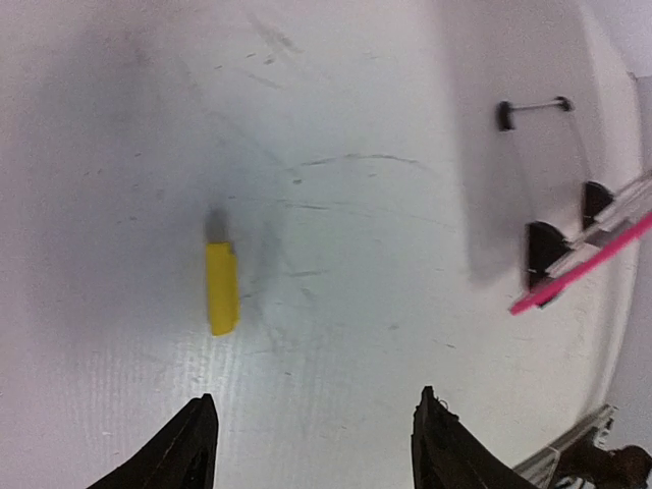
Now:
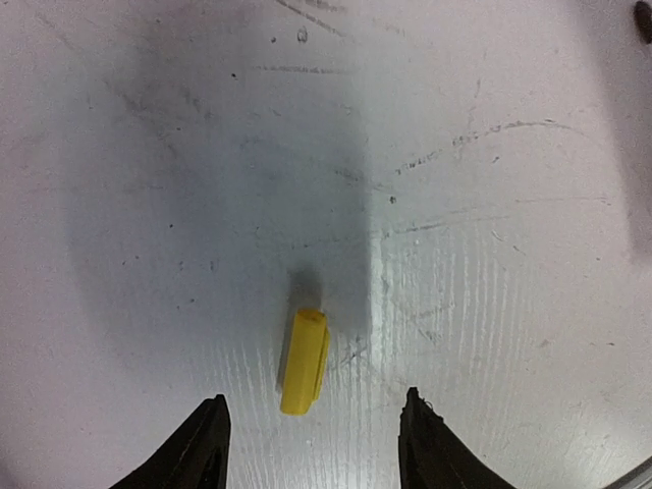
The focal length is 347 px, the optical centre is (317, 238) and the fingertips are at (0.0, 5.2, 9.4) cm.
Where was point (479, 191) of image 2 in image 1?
[357, 193]
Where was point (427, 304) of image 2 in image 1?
[308, 266]
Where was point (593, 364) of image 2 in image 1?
[435, 359]
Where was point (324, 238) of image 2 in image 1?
[244, 195]
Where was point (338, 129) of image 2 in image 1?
[274, 125]
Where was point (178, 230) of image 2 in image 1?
[141, 160]
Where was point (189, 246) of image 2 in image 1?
[146, 174]
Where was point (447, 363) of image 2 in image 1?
[317, 322]
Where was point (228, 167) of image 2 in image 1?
[194, 126]
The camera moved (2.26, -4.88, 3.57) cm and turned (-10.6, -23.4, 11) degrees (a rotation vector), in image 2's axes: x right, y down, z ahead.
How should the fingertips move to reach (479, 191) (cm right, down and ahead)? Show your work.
Same point in image 1: (357, 193)
Lens distortion: noticeable, but triangulation still works here
Corrected for the turn = (357, 193) rotated by (10.6, 23.4, -11) degrees = (504, 89)
Disparity in y = 89 - 191 = -102 px
Pixels from centre = 89 - 238 = -149 px
Depth = (focal length * move down - pixels from centre * move ahead) / disparity = (347 * (-4.88) - (-149) * 3.57) / (-102) = (-1693.36 - (-531.93)) / (-102) = -1161.43 / (-102) = 11.4 cm
Right of the camera: about 5.8 cm
Down from the camera: about -1.7 cm
From the fingertips = (right, down, depth) - fingertips = (5.8, -1.7, 11.4) - (0.0, 5.2, 9.4) = (5.8, -6.9, 2.0) cm
Between the fingers? no
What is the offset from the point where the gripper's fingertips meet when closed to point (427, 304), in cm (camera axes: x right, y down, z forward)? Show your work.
Same point in image 1: (308, 266)
Lens distortion: small
Corrected for the turn = (308, 266) rotated by (10.6, 23.4, -11) degrees = (456, 187)
Disparity in y = 187 - 304 = -117 px
Pixels from centre = 187 - 238 = -51 px
Depth = (focal length * move down - pixels from centre * move ahead) / disparity = (347 * (-4.88) - (-51) * 3.57) / (-117) = (-1693.36 - (-182.07)) / (-117) = -1511.29 / (-117) = 12.9 cm
Right of the camera: about 4.3 cm
Down from the camera: about 2.6 cm
From the fingertips = (right, down, depth) - fingertips = (4.3, 2.6, 12.9) - (0.0, 5.2, 9.4) = (4.3, -2.6, 3.5) cm
Between the fingers? no
